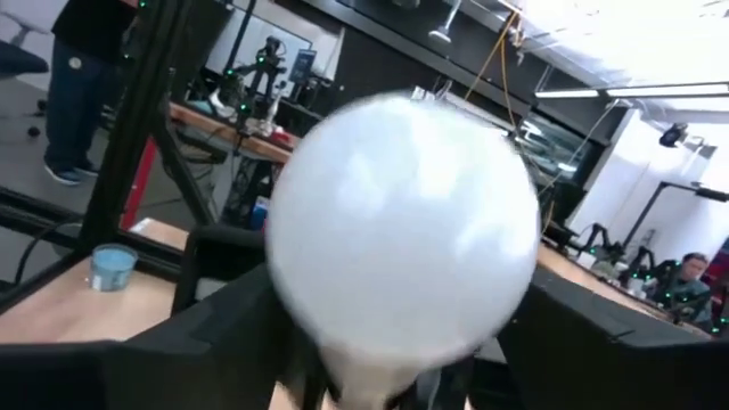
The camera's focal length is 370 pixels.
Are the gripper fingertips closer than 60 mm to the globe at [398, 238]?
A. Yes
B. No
A.
